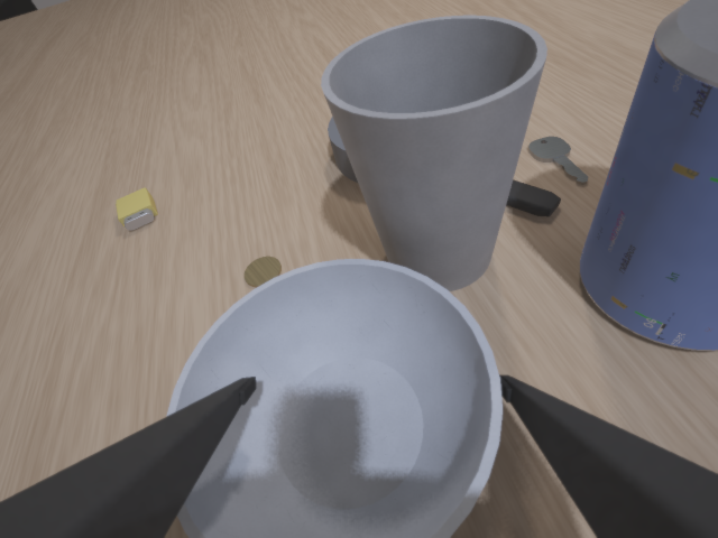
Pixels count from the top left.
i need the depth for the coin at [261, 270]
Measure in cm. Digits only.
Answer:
23.5
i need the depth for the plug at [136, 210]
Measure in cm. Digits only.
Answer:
28.6
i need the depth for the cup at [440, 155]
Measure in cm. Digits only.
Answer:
13.2
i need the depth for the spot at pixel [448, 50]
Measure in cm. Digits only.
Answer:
17.4
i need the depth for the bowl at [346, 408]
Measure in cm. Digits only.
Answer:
17.0
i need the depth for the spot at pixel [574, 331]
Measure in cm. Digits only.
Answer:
17.7
